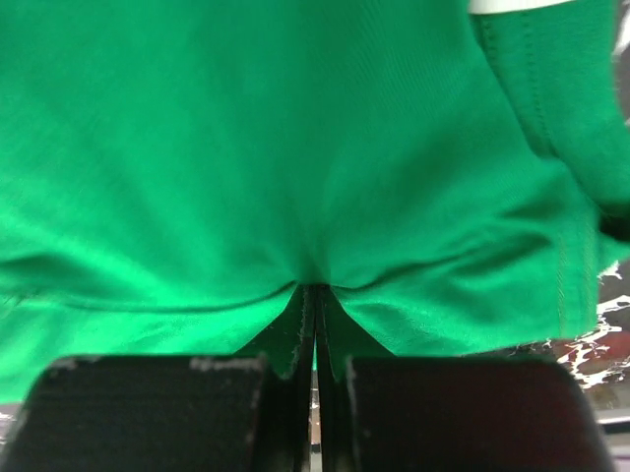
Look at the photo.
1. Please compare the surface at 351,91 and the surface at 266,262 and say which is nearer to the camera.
the surface at 351,91
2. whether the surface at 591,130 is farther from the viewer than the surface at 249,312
no
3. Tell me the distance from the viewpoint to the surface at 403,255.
about 12.5 centimetres
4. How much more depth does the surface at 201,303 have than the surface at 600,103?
about 4.6 centimetres
